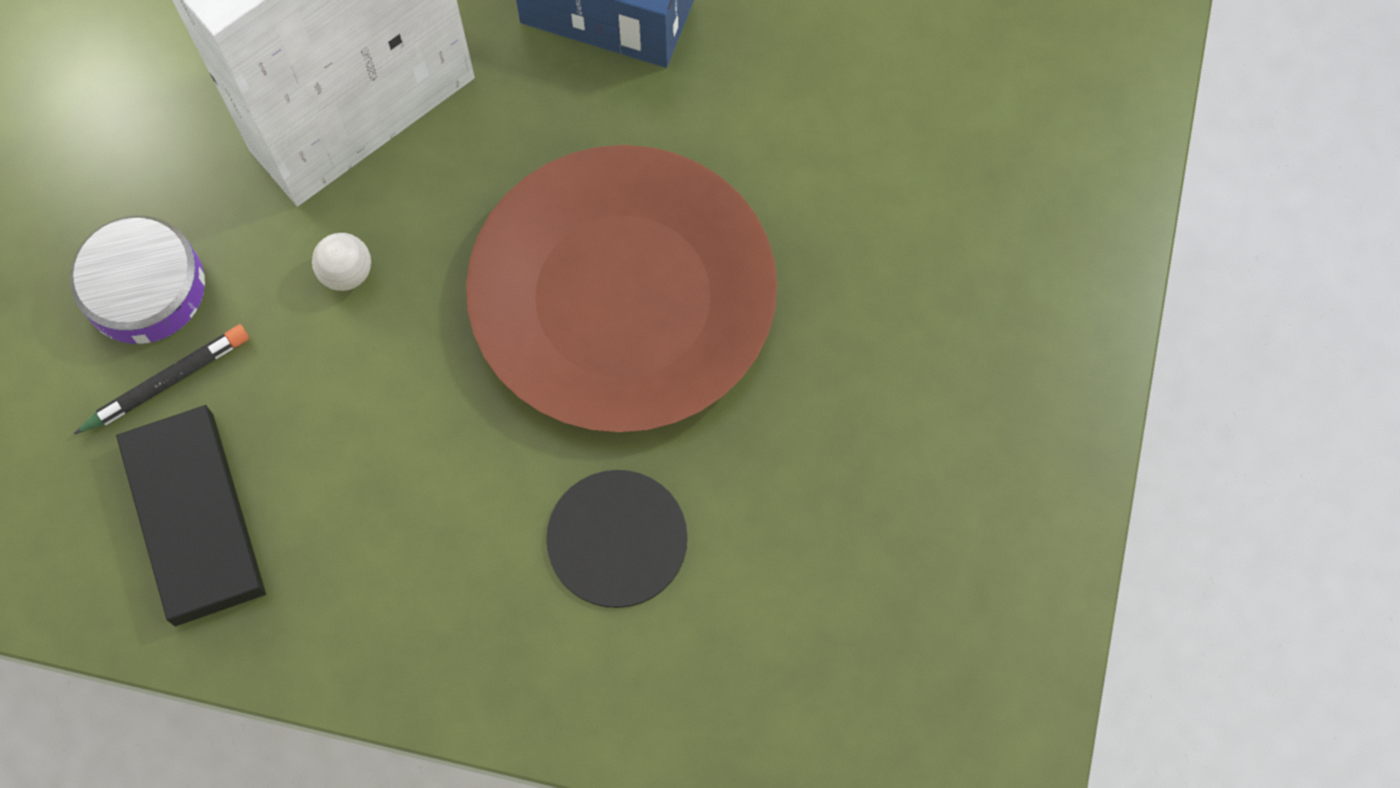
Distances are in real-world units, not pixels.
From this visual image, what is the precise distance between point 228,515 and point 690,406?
312mm

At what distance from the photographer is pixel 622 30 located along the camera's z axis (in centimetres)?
127.7

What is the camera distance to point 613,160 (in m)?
1.259

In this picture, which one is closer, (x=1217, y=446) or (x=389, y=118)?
(x=389, y=118)

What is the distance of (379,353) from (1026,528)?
456 millimetres

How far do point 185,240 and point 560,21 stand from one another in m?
0.309

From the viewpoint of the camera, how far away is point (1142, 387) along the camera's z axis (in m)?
1.226

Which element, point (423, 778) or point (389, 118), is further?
point (423, 778)

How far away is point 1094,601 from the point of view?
1176mm

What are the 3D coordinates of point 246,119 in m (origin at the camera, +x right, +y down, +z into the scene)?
(-0.300, -0.181, 1.180)

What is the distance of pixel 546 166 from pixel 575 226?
4.6 cm

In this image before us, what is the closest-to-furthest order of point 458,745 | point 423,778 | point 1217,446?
1. point 458,745
2. point 423,778
3. point 1217,446

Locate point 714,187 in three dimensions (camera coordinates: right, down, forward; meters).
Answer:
(0.010, -0.145, 1.251)

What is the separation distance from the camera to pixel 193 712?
1.972 meters

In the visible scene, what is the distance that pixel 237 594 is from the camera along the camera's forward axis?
115.4 cm

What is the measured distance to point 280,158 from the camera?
120.3 cm

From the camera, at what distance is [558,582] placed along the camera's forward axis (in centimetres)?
117.9
